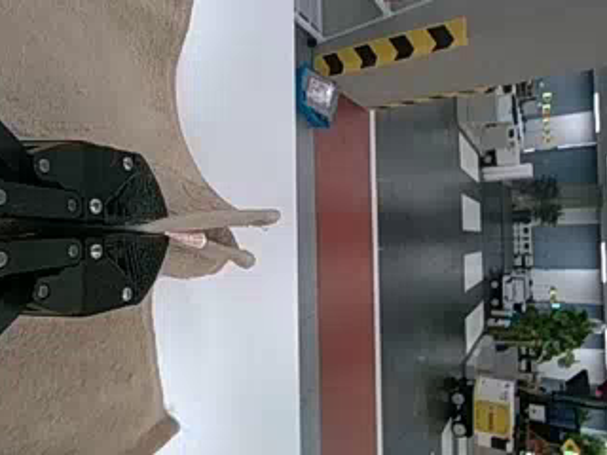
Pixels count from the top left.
Tell me by how much the point at (486, 334) is farther from the camera than the point at (203, 120).
738 cm
Tell me by how much the point at (327, 25) is farther from the camera than the point at (156, 300).
185 cm
Tell me by how much the point at (513, 292) is farther from the camera than the point at (264, 353).
804 cm
